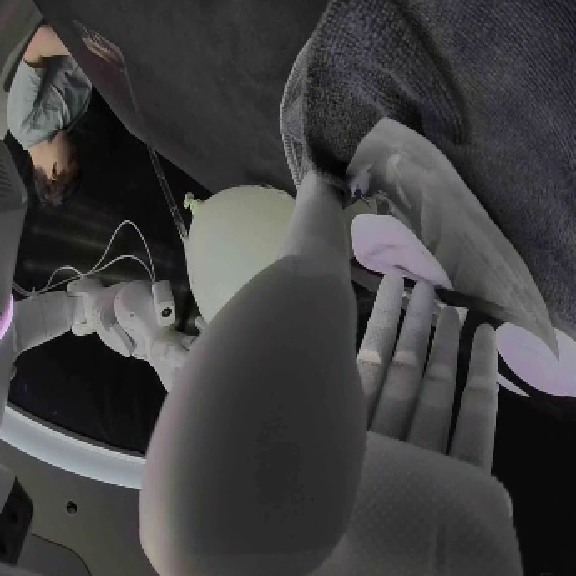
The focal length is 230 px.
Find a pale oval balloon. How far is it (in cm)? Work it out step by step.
Position in the image: (234, 234)
Edge pixels: (188, 278), (279, 192)
Size in the image = √((279 − 188)² + (278 − 192)²) = 125 px
Real size ≈ 12.0 cm
Depth = focal length × real size ÷ size in the image = 230 × 12.0 ÷ 125 = 22.1 cm
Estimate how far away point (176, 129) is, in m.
0.244
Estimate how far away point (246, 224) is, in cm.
20.7
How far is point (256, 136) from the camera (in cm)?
16.4
